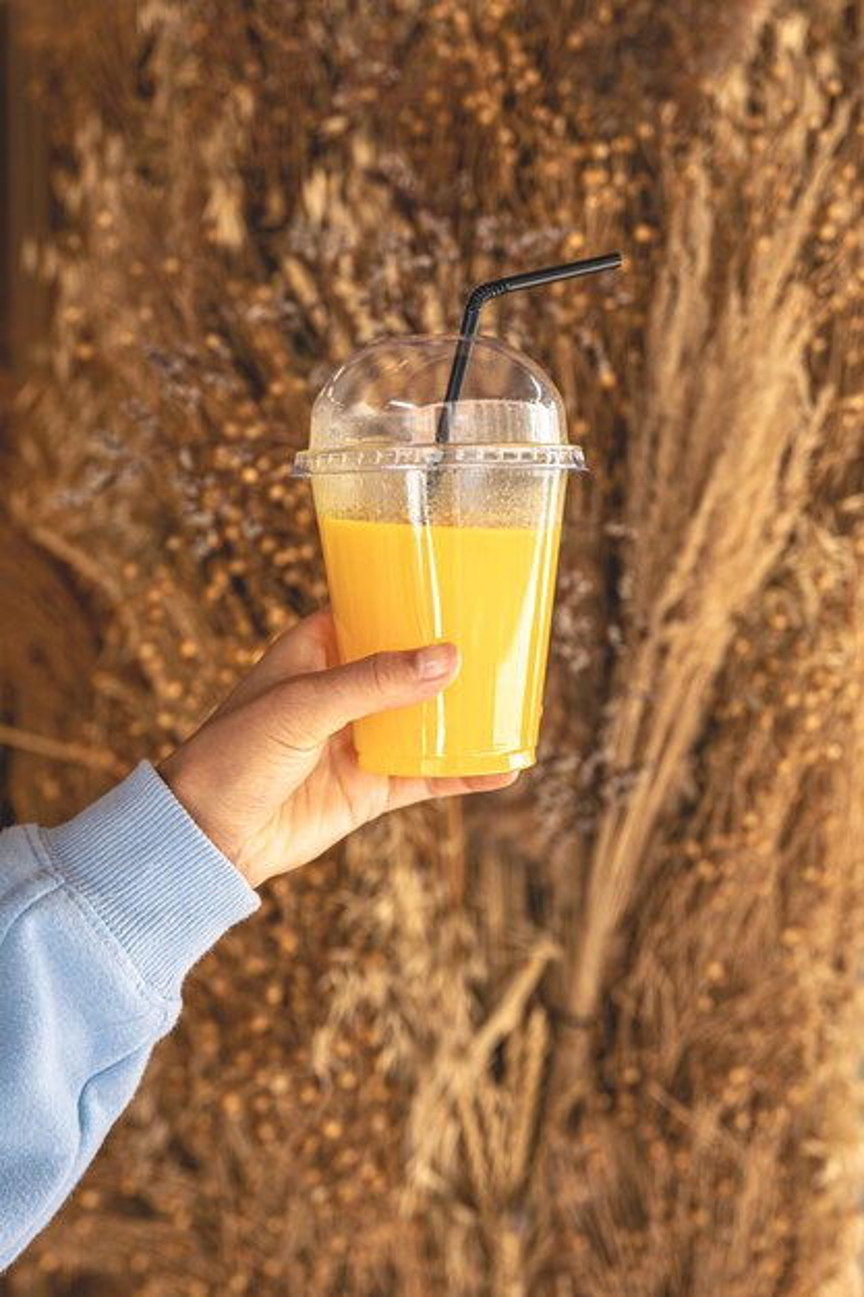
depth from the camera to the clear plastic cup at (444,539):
77.5 cm
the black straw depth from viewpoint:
79.4 cm
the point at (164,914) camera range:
80.0 cm
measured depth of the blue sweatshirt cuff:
79.8 cm
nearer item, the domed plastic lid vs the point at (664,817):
The domed plastic lid
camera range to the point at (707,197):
100.2 cm
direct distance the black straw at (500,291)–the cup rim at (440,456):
6.7 cm
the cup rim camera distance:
77.3 cm
